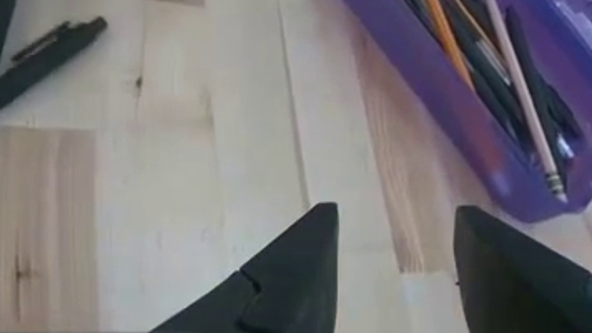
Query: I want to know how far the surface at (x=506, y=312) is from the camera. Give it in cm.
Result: 7.9 centimeters
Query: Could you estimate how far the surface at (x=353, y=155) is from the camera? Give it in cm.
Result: 28.9 centimeters
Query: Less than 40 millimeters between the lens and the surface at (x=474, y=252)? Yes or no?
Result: no
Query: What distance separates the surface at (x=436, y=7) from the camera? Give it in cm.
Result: 32.1 centimeters
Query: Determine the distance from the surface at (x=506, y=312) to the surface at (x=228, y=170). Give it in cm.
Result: 18.8 centimeters
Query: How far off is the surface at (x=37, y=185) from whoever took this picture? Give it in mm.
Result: 221 millimeters
